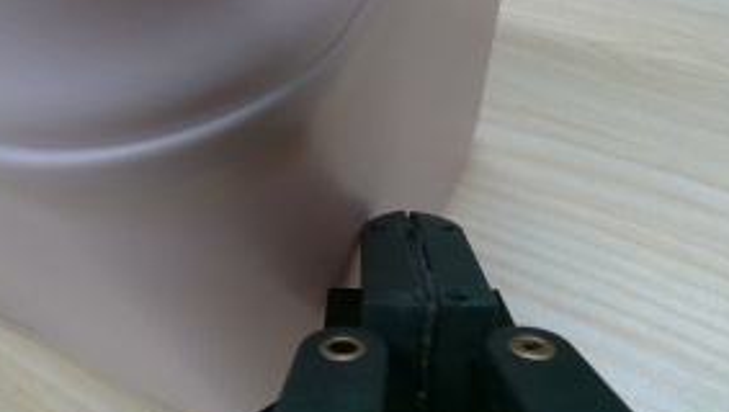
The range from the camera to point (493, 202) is 20.5 cm.
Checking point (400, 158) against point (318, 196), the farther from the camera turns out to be point (400, 158).
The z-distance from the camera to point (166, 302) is 8.5 cm.
